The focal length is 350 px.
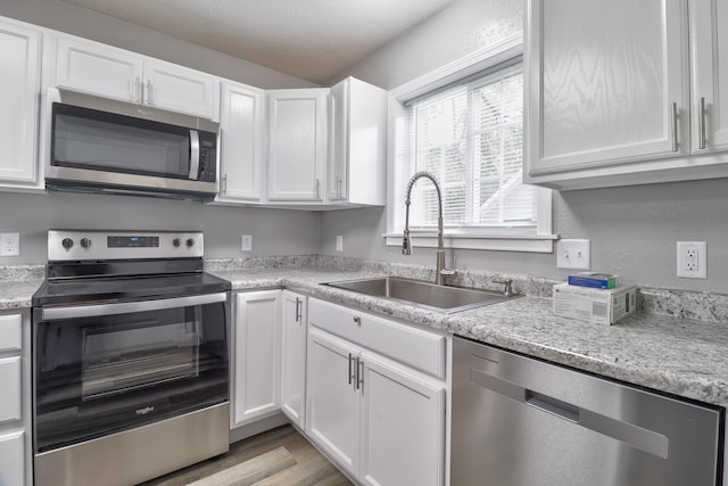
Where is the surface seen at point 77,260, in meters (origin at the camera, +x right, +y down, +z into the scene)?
(-1.58, 0.09, 1.91)

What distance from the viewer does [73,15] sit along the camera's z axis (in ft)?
6.56

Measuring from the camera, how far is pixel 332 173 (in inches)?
91.0

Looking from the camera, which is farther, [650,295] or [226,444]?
[226,444]

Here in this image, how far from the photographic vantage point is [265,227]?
2703mm

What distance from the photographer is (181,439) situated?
1718mm

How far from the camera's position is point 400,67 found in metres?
2.29

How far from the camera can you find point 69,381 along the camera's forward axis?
1.45m

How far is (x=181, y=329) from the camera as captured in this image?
1731 millimetres

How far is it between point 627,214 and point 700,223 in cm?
20

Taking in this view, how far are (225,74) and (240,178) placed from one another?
0.88m

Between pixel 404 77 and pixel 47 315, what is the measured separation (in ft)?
7.35

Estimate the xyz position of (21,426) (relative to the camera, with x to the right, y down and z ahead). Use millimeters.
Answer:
(-1373, 733, 1383)

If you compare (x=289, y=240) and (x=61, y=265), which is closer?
(x=61, y=265)

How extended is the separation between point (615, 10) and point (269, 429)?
2.57 meters

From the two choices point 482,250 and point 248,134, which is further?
point 248,134

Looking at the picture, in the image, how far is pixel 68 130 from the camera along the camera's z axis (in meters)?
1.66

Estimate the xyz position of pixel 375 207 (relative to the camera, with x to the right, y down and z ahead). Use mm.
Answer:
(85, -250, 2451)

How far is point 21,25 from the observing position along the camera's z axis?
1.60 m

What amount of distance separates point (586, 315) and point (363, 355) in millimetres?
851

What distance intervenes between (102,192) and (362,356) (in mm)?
1751

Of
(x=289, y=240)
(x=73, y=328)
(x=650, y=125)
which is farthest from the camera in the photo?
(x=289, y=240)

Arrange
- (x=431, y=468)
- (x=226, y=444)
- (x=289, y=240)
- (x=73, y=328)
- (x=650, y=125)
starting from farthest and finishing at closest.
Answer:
1. (x=289, y=240)
2. (x=226, y=444)
3. (x=73, y=328)
4. (x=431, y=468)
5. (x=650, y=125)
